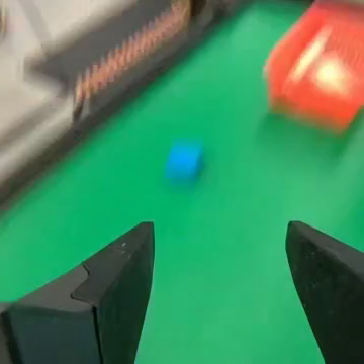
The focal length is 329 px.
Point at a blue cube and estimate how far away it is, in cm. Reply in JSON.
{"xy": [184, 160], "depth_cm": 32.1}
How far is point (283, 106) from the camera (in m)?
0.379
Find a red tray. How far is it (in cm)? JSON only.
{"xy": [331, 61], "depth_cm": 37.4}
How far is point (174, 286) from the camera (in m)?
0.261
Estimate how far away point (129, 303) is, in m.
0.079
